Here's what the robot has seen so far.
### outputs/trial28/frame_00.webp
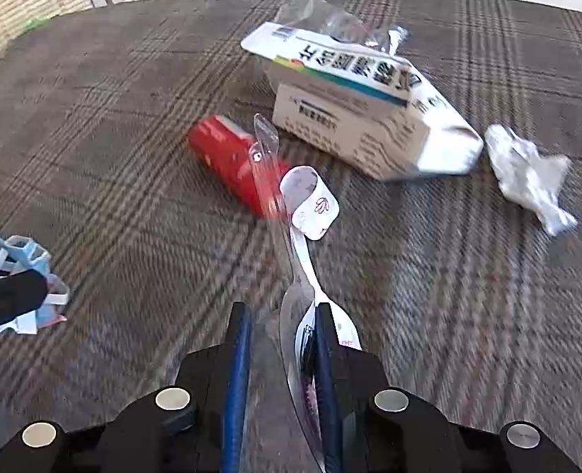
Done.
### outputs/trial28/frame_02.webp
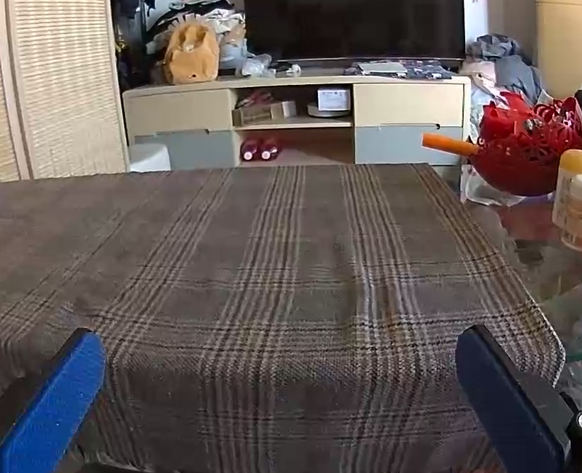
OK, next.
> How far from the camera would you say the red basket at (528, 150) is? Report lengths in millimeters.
It's about 547 mm away.
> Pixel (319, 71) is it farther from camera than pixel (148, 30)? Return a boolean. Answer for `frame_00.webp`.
False
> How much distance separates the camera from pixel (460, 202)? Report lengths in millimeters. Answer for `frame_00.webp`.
Roughly 244 mm.
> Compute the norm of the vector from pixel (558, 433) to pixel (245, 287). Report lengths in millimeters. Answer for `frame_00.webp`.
Around 176 mm.
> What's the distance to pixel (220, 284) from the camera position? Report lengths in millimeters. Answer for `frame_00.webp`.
Roughly 237 mm.
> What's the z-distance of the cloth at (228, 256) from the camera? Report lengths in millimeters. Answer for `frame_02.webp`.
I'd estimate 490 mm.
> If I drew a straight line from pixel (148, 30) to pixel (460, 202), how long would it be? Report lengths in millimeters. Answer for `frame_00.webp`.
About 434 mm, straight-line.
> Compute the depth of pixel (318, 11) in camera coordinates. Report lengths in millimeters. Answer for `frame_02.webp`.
Maybe 1878 mm.
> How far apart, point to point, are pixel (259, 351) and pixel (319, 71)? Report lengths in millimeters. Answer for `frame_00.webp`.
Just about 167 mm.
